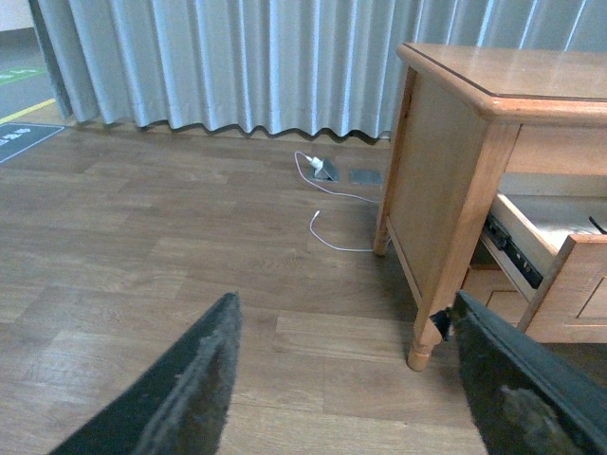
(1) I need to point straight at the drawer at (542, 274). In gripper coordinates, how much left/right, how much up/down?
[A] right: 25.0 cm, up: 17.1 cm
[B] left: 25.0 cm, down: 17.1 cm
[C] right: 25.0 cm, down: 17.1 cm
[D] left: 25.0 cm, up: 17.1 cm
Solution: C
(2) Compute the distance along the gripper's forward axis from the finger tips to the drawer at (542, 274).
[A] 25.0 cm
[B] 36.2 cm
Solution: A
